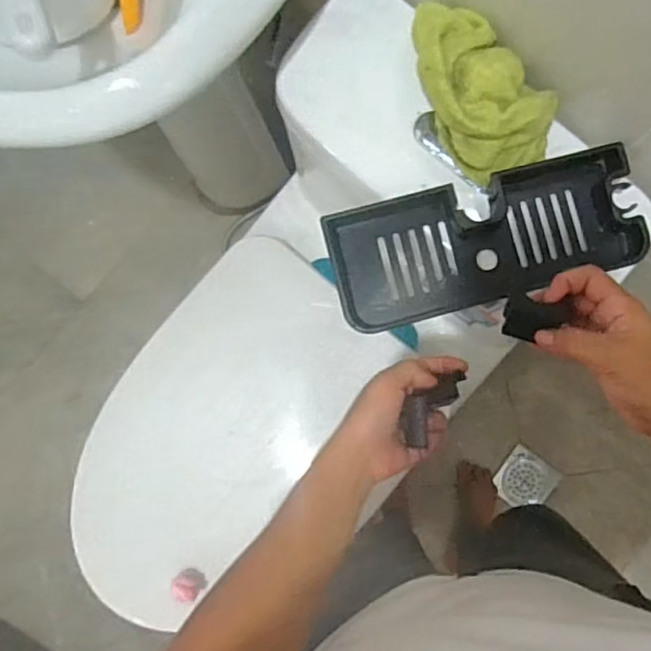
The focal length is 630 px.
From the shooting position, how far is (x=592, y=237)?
0.570 m

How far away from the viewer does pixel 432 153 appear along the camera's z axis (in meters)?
0.597

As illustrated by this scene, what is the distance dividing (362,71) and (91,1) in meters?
0.242

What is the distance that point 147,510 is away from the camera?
2.759ft

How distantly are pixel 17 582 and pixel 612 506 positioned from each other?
3.725 ft

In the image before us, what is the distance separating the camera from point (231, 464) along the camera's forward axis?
832 millimetres

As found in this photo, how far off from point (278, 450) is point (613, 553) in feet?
2.583

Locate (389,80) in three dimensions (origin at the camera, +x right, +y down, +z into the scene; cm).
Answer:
(6.4, -24.0, 59.7)

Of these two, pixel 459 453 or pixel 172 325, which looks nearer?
pixel 172 325

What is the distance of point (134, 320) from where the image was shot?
128.5cm

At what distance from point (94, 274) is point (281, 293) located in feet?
2.341

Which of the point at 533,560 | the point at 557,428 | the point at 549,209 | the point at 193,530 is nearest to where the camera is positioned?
the point at 549,209

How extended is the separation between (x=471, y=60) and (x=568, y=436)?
0.923 metres

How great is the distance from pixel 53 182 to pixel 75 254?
0.156 m

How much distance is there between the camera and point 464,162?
0.556 meters

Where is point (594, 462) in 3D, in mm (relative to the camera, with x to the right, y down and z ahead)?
(541, 273, 1210)

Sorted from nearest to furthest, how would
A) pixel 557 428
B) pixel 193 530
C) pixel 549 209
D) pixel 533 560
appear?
pixel 549 209
pixel 533 560
pixel 193 530
pixel 557 428

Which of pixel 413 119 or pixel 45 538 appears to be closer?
pixel 413 119

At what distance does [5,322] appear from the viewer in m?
1.377

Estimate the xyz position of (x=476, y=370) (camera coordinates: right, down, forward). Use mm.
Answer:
(215, 62, 864)

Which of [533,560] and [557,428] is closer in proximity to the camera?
[533,560]

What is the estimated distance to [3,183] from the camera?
1.363 meters

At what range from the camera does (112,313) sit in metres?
1.273
